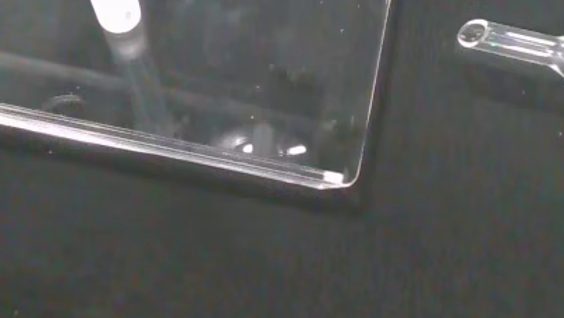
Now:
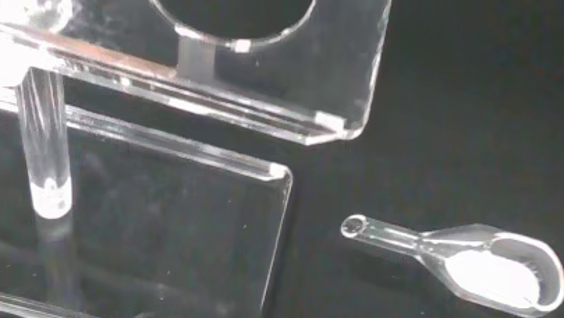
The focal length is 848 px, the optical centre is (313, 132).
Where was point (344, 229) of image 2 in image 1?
[462, 37]
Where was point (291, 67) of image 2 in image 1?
out of view
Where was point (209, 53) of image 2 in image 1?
out of view
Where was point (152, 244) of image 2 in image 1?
[237, 61]
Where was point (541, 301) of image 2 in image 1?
out of view
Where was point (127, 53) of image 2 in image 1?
out of view
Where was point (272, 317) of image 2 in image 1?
[379, 140]
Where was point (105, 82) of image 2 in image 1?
out of view
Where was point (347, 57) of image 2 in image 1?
out of view
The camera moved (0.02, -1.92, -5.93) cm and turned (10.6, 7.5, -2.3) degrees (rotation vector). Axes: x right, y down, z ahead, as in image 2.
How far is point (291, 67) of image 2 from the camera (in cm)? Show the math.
In image 1: out of view, so can't triangulate
Depth ≈ 20.8 cm
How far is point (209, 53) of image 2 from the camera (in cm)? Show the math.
In image 1: out of view, so can't triangulate
Depth ≈ 20.7 cm
